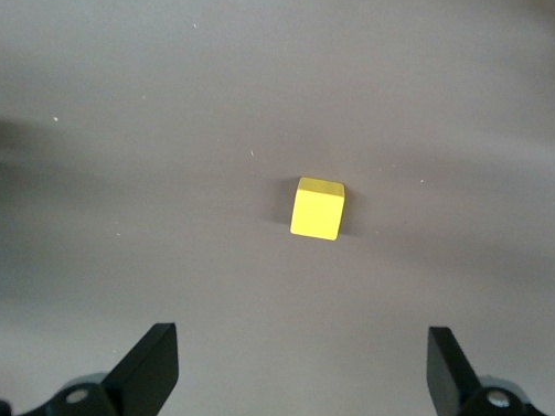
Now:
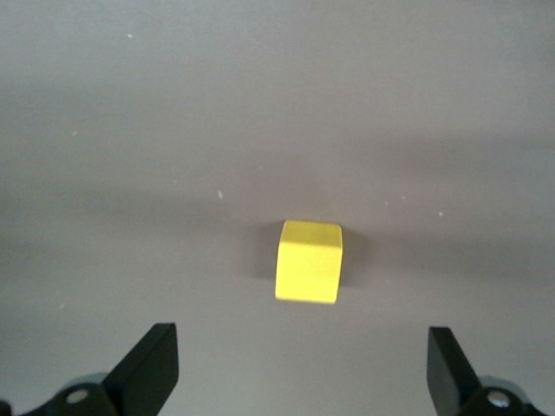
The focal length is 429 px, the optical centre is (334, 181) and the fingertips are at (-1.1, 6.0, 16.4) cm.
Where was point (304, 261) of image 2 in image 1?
[314, 207]
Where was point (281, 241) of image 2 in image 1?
[298, 189]
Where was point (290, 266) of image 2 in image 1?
[303, 209]
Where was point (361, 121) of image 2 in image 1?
[365, 105]
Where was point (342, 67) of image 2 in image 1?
[354, 62]
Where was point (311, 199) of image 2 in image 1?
[322, 162]
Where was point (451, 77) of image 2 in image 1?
[437, 76]
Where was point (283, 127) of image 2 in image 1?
[305, 104]
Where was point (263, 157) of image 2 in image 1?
[288, 126]
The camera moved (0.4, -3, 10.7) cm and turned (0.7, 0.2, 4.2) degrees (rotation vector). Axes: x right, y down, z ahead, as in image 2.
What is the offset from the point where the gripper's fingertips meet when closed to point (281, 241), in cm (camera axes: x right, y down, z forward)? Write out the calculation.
Match in image 1: (298, 189)
Lens distortion: small
Without the rotation = (298, 189) rotated by (-0.7, -0.2, -4.2) degrees = (297, 197)
Disparity in y = 197 - 241 = -44 px
Pixels from centre = 197 - 181 = 16 px
Depth = (focal length × move down - pixels from centre × move ahead) / disparity = (429 × (-3) - 16 × 10.7) / (-44) = (-1287 - 171.2) / (-44) = -1458.2 / (-44) = 33.1 cm
Right of the camera = (x - centre x) × depth / focal length = (281 - 334) × 33.1 / 429 = -4.1 cm
Down from the camera = (y - centre y) × depth / focal length = (241 - 181) × 33.1 / 429 = 4.6 cm
From the fingertips = (right, down, depth) - fingertips = (-4.1, 4.6, 33.1) - (-1.1, 6.0, 16.4) = (-3.0, -1.4, 16.7) cm
Between the fingers? no
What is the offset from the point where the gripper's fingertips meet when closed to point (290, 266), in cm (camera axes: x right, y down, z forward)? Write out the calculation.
Match in image 1: (303, 209)
Lens distortion: small
Without the rotation = (303, 209) rotated by (-0.7, -0.2, -4.2) degrees = (304, 217)
Disparity in y = 217 - 266 = -49 px
Pixels from centre = 217 - 181 = 36 px
Depth = (focal length × move down - pixels from centre × move ahead) / disparity = (429 × (-3) - 36 × 10.7) / (-49) = (-1287 - 385.2) / (-49) = -1672.2 / (-49) = 34.1 cm
Right of the camera = (x - centre x) × depth / focal length = (290 - 334) × 34.1 / 429 = -3.5 cm
Down from the camera = (y - centre y) × depth / focal length = (266 - 181) × 34.1 / 429 = 6.8 cm
From the fingertips = (right, down, depth) - fingertips = (-3.5, 6.8, 34.1) - (-1.1, 6.0, 16.4) = (-2.4, 0.8, 17.7) cm
Between the fingers? no
